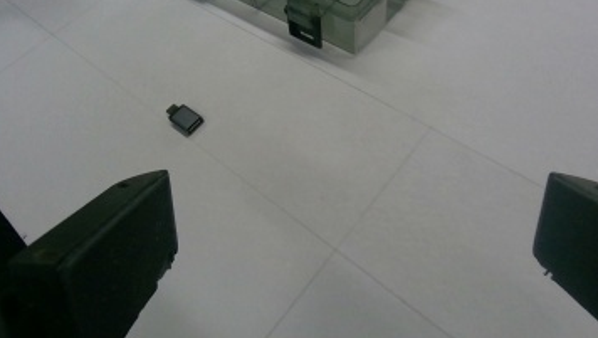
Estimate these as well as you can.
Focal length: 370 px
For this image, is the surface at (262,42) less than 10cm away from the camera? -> No.
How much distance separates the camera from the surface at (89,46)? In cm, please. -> Roughly 30.2cm.
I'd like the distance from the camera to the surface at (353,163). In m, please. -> Roughly 0.213m.
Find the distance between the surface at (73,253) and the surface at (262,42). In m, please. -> Roughly 0.238m.
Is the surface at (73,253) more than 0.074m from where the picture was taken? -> No.
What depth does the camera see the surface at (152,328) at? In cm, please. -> Roughly 19.0cm.
